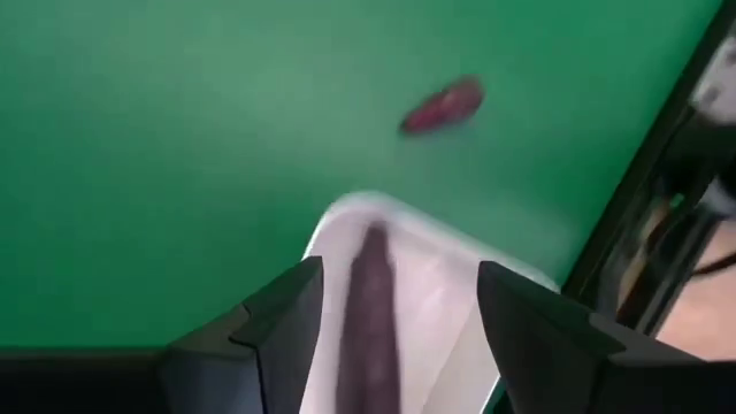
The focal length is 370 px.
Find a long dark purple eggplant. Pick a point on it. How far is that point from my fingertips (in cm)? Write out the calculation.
Where the fingertips would meet: pixel (406, 271), depth ≈ 10.9 cm
Long dark purple eggplant: pixel (368, 311), depth ≈ 25.8 cm
Ahead = object depth - fingertip depth = 25.8 - 10.9 = 14.9 cm
Right of the fingertips ≈ -1.2 cm
Down from the fingertips ≈ 5.3 cm
Distance = √(ahead² + right² + down²) = √(14.9² + (-1.2)² + 5.3²) = 15.9 cm
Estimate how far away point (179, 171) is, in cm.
24.1
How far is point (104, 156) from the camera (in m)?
0.235
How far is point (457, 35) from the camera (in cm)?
25.5
